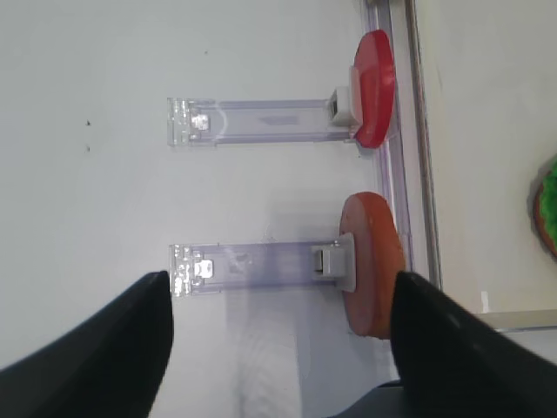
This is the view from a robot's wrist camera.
In gripper coordinates, how is the tomato slice seen at (377, 84) offset from the fingertips?
right 2.6 inches; up 1.2 inches; forward 7.3 inches
